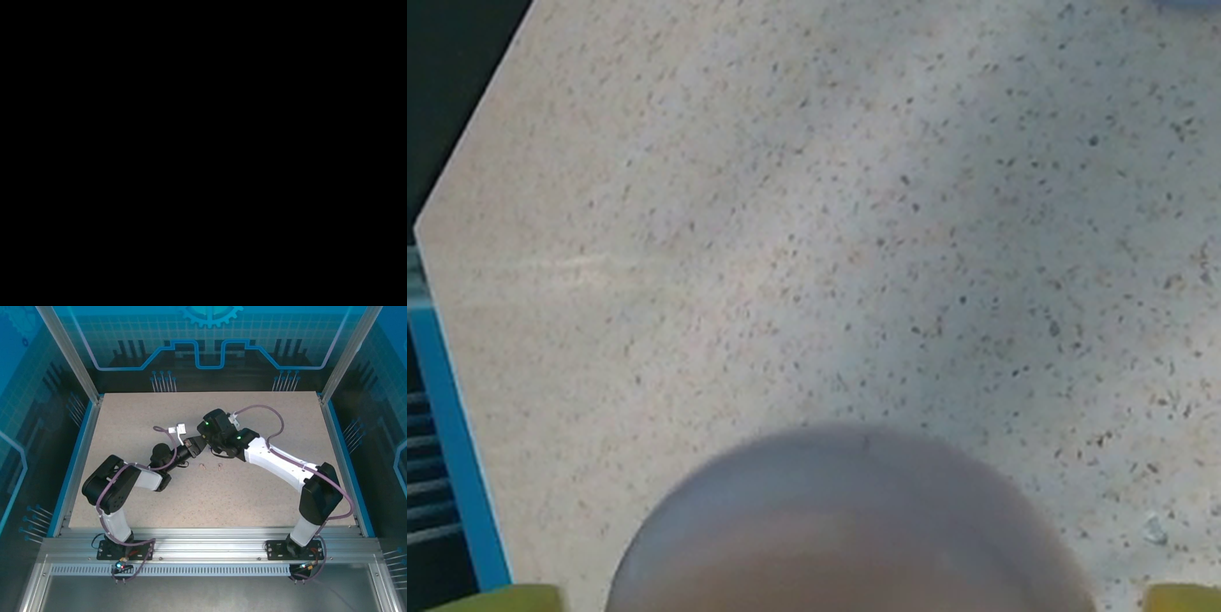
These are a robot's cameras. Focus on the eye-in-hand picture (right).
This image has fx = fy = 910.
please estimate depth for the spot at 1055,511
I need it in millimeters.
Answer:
About 305 mm from the camera.
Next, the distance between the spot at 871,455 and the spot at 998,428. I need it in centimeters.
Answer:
My estimate is 24.5 cm.
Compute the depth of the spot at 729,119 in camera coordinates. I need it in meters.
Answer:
I'd estimate 0.422 m.
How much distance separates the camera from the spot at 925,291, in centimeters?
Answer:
Maybe 34.2 cm.
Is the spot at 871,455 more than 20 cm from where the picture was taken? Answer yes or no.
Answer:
No.
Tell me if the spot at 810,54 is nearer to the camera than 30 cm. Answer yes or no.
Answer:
No.
